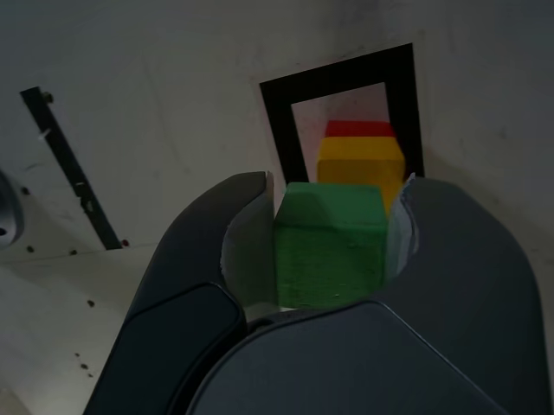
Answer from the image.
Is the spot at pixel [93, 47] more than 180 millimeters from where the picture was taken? Yep.
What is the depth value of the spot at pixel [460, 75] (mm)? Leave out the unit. 202
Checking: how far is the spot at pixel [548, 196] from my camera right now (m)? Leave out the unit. 0.223
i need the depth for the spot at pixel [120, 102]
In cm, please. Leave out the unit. 25.2
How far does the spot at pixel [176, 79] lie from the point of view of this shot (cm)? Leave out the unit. 23.6
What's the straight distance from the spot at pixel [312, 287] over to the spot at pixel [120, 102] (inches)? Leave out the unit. 8.5
